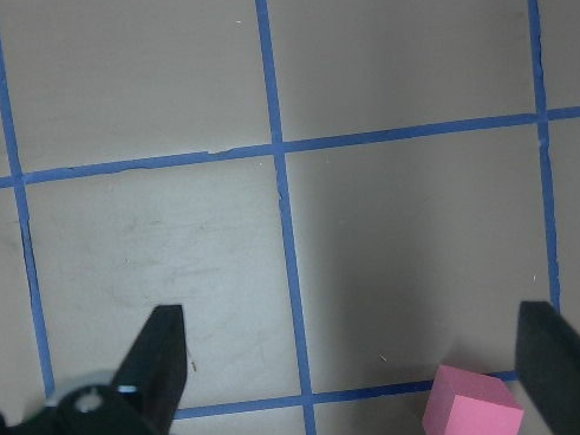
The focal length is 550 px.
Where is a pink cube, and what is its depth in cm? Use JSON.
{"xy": [473, 413], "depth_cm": 45.3}
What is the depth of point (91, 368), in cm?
51.3
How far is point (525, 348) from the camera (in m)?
0.139
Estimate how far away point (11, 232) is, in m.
0.502
